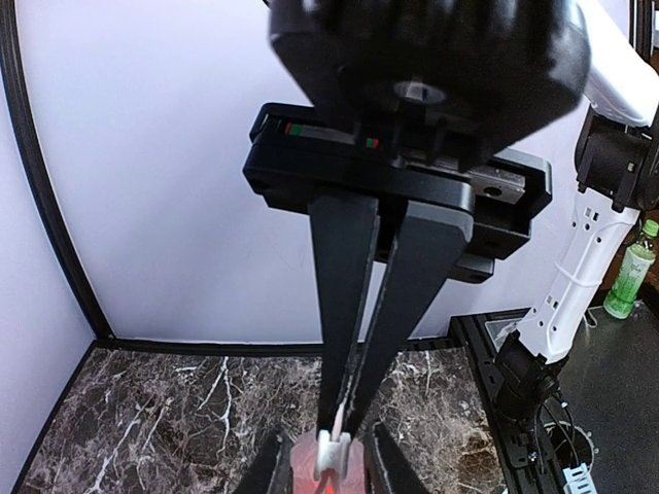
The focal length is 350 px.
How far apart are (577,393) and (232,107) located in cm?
67.9

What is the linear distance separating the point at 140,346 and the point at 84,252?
0.210 metres

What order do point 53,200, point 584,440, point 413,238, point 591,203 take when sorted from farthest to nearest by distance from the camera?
point 53,200 > point 584,440 > point 591,203 > point 413,238

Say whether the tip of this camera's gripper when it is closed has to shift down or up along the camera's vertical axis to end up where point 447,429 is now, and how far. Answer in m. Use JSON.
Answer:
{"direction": "down", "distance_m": 0.200}

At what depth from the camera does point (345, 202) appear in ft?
0.316

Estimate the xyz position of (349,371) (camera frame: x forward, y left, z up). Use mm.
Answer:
(101, -9, -37)

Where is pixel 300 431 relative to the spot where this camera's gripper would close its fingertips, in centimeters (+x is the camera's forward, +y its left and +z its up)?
(35.7, 3.1, -20.3)

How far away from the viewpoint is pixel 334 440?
0.311 ft

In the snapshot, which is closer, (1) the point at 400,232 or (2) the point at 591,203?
(1) the point at 400,232

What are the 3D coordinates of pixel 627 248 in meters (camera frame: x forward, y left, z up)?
(0.514, -0.605, -0.001)

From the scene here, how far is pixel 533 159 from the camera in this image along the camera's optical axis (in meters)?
0.094

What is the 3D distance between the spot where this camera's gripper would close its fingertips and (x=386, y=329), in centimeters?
3.5

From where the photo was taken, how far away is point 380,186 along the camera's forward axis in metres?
0.094

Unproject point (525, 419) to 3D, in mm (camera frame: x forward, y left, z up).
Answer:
(399, -288, -240)

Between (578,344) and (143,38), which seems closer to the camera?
(143,38)

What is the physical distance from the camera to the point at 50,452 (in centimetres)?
38.2

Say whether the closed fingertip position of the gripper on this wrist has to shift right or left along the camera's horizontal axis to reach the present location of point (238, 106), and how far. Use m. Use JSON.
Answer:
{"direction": "left", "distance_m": 0.115}

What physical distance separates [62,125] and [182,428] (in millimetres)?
520

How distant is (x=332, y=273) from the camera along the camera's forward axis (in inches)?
3.89

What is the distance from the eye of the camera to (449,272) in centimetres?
9.1

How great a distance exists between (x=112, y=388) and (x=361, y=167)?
24.37 inches

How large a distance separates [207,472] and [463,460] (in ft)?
1.120

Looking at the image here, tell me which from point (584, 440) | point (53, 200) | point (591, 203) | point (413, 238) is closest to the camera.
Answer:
point (413, 238)

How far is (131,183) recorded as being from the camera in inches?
19.84

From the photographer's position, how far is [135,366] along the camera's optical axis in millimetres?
556

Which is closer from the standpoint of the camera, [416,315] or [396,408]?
[416,315]

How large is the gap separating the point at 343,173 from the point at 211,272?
0.531m
